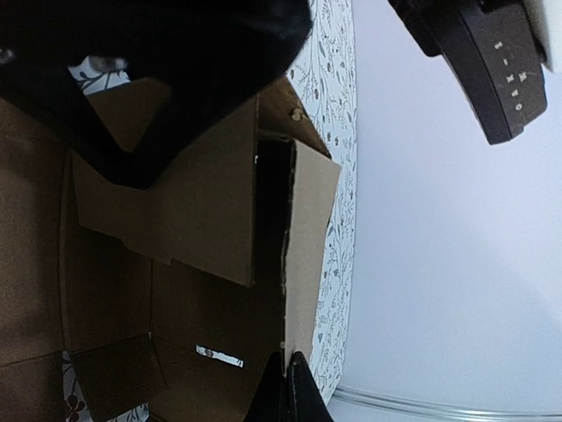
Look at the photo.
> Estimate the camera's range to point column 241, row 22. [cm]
Depth: 2.6 cm.
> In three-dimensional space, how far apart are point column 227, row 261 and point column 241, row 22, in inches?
Close to 2.4 in.
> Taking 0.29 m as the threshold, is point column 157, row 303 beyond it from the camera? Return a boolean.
False
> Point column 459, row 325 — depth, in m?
The depth is 0.555 m.
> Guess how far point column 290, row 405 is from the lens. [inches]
Its depth is about 2.6 in.
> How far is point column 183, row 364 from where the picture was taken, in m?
The depth is 0.156 m.
